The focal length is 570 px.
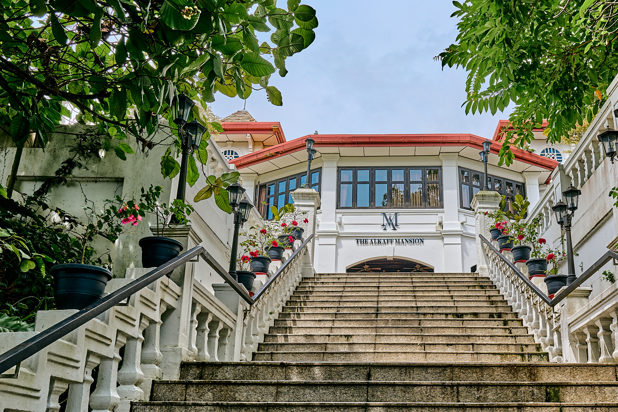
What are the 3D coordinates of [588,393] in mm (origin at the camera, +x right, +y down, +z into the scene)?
(2360, 1579, 4422)

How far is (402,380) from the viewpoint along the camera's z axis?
4.92m

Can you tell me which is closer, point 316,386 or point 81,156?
point 316,386

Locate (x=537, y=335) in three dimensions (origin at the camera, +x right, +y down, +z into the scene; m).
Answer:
(3.05, 1.72, 7.12)

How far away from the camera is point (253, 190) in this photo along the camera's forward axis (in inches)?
898

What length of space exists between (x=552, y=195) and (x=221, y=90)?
8.66 m

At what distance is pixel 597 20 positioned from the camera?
19.4 feet

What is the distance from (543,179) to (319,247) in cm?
911

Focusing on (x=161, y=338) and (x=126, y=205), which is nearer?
(x=161, y=338)

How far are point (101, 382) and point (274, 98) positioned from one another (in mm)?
2521

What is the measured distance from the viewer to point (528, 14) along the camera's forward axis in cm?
799

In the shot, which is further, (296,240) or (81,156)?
(296,240)

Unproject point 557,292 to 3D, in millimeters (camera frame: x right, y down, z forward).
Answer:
(3158, 1100, 6803)

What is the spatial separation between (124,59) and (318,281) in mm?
9123

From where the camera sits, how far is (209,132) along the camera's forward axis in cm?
570

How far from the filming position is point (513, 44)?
26.7 feet

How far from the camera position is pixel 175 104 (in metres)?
5.47

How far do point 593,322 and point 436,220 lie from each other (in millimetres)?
14208

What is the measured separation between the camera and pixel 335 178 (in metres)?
20.9

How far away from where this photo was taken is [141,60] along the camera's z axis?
3011 mm

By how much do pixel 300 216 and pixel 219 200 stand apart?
11.9 meters

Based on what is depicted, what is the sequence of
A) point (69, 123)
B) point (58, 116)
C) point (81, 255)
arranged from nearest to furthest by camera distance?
point (58, 116) → point (81, 255) → point (69, 123)

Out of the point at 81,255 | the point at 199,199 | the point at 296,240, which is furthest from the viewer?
the point at 296,240
